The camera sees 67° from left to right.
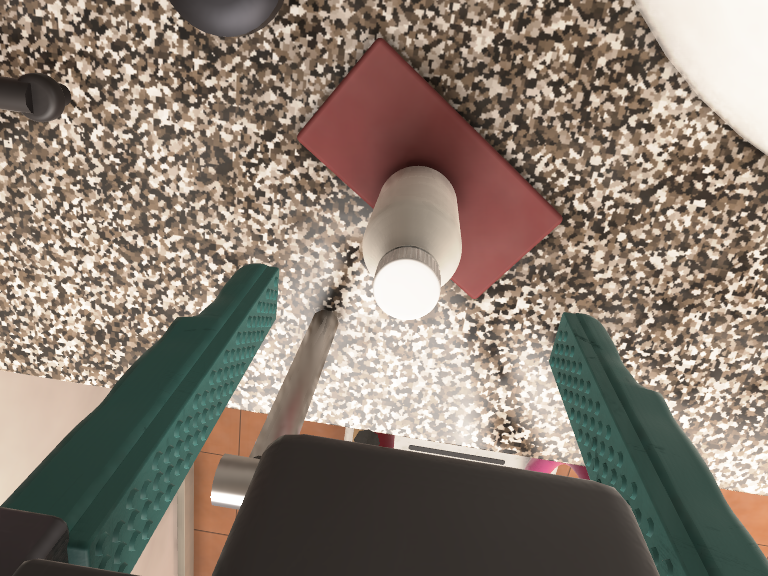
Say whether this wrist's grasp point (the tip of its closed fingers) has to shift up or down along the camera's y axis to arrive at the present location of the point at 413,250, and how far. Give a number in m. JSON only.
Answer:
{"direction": "up", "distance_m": 0.026}

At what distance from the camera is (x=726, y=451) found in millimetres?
485

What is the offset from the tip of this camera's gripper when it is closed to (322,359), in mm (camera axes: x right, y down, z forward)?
(-52, 42, 240)

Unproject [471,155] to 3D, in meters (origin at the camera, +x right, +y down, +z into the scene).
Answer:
(0.060, -0.092, 0.402)

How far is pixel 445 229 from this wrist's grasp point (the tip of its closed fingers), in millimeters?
147

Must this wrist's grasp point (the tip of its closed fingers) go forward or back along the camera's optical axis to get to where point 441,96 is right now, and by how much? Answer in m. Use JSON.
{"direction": "forward", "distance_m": 0.224}

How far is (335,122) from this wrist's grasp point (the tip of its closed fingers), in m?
0.266

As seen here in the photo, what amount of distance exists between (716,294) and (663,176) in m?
0.103

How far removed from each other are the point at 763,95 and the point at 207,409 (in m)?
0.364

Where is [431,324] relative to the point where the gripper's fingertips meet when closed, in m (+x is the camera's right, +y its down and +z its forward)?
(0.029, 0.021, 0.295)

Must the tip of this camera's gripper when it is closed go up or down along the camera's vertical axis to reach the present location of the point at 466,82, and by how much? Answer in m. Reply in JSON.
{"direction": "up", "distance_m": 0.146}

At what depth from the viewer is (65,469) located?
0.277ft

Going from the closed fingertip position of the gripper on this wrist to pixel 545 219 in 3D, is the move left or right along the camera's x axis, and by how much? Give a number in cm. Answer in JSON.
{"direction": "right", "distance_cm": 10.6}

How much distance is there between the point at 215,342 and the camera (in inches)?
4.86

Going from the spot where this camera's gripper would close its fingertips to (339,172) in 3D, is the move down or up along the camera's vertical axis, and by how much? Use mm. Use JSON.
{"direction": "up", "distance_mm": 90}

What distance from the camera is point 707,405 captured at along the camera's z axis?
0.470 metres

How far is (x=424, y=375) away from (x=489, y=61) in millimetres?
245

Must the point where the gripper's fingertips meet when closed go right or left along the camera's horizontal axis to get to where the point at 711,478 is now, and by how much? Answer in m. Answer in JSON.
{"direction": "right", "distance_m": 0.049}

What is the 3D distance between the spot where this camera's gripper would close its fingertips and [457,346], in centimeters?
30.7

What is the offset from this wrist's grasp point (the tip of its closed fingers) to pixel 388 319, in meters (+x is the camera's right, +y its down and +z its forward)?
(-0.006, 0.017, 0.297)
